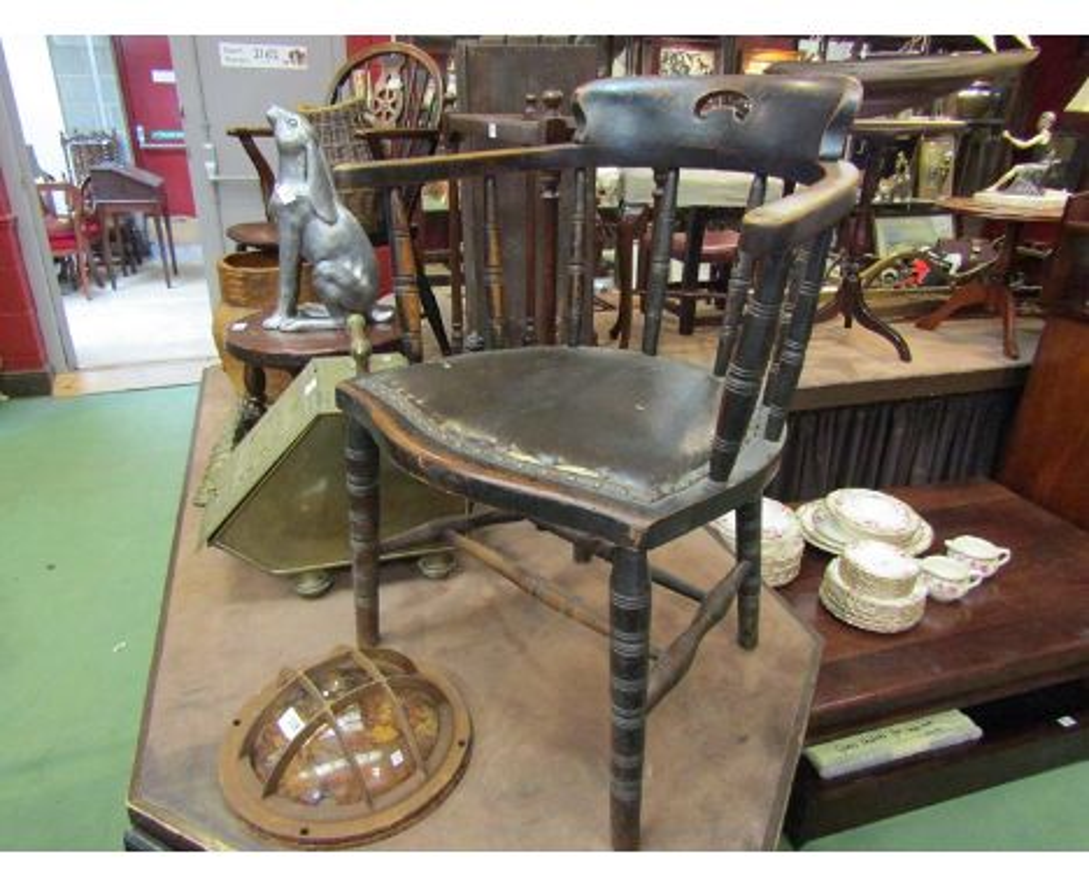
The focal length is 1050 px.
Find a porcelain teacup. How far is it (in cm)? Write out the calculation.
Position in the image: (978, 555)
Edge pixels: (945, 543), (1006, 562)
Span in pixels = sqrt((1006 - 945)^2 + (562 - 543)^2) = 64 px
Physical span: about 10.4 cm
Distance = focal length * physical span / span in pixels = 1050 * 10.4 / 64 = 170.6 cm
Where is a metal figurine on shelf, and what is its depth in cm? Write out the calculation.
Position in the image: (315, 236)
Edge pixels: (289, 112), (336, 329)
Span in pixels = sqrt((336 - 289)^2 + (329 - 112)^2) = 222 px
Physical span: about 34.9 cm
Distance = focal length * physical span / span in pixels = 1050 * 34.9 / 222 = 165.1 cm
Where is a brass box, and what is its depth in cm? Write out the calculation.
Position in the image: (308, 482)
Edge pixels: (203, 527), (385, 461)
Span in pixels = sqrt((385 - 203)^2 + (527 - 461)^2) = 194 px
Physical span: about 26.3 cm
Distance = focal length * physical span / span in pixels = 1050 * 26.3 / 194 = 142.3 cm
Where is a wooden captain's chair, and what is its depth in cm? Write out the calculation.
Position in the image: (615, 406)
Edge pixels: (615, 845), (741, 77)
Span in pixels = sqrt((741 - 615)^2 + (845 - 77)^2) = 778 px
Physical span: about 85.3 cm
Distance = focal length * physical span / span in pixels = 1050 * 85.3 / 778 = 115.1 cm
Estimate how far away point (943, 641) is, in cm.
156.0
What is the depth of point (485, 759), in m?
1.23
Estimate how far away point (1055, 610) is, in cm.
163.2
